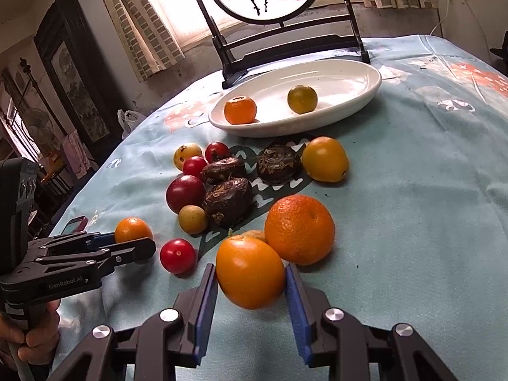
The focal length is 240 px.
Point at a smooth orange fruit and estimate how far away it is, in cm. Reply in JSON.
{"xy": [250, 272], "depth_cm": 10.5}
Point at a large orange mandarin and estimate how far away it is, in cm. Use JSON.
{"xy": [299, 226], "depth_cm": 13.2}
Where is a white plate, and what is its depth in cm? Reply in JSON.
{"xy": [346, 85], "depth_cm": 30.5}
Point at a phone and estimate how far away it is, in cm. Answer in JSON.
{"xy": [77, 224], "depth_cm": 33.2}
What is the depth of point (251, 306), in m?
0.109
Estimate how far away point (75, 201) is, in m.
0.407
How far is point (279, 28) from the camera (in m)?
0.441
